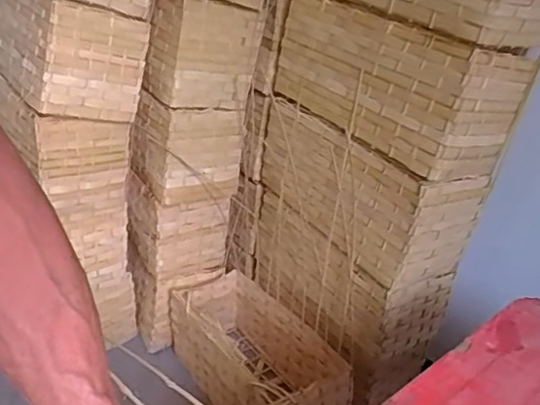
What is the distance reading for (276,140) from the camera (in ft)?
3.747

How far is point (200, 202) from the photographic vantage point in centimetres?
117.2

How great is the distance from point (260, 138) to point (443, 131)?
1.588ft

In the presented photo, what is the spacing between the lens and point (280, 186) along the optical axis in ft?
3.840

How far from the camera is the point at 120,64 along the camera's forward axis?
3.231 feet

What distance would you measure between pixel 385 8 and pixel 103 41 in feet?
1.586

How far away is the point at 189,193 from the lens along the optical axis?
3.695 feet

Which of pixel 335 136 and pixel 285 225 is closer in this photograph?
pixel 335 136

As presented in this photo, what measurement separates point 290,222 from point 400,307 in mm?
305

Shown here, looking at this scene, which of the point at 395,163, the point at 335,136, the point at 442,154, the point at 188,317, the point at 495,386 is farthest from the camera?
the point at 188,317

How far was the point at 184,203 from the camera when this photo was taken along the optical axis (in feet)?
3.783

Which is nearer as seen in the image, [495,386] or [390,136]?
[495,386]

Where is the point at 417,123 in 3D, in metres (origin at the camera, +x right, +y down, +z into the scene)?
(0.225, -0.121, 0.838)

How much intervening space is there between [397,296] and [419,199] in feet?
0.596

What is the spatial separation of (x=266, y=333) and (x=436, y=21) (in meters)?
0.783

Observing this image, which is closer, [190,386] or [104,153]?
[104,153]

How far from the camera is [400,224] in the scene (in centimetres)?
89.8

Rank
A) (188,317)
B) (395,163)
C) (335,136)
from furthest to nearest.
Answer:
(188,317)
(335,136)
(395,163)

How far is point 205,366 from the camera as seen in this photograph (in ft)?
3.735

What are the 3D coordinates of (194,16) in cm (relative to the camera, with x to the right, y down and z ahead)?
(-13.9, -34.1, 99.8)

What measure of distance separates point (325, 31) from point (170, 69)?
293 mm

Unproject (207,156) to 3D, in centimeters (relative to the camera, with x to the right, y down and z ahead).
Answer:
(-12.9, -9.5, 112.2)

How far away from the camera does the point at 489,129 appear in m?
0.857
